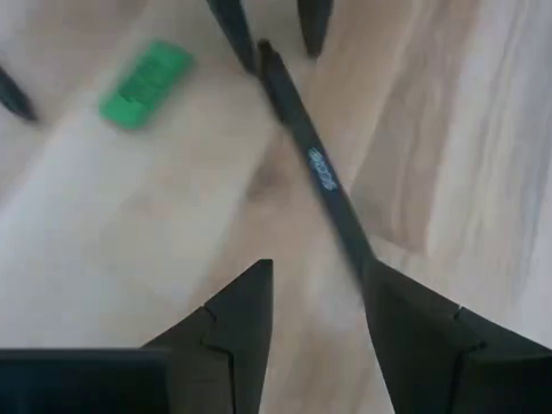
Operator: Which direction, as seen by the camera, would carry the green eraser at (x=163, y=62) away from the black pen at (x=0, y=84) rather than toward it: right or left?
Robot: right
Operator: Interpolating halfway from the green eraser at (x=163, y=62) toward the black pen at (x=0, y=84), is the new point to the left or right of where you started?
Robot: left
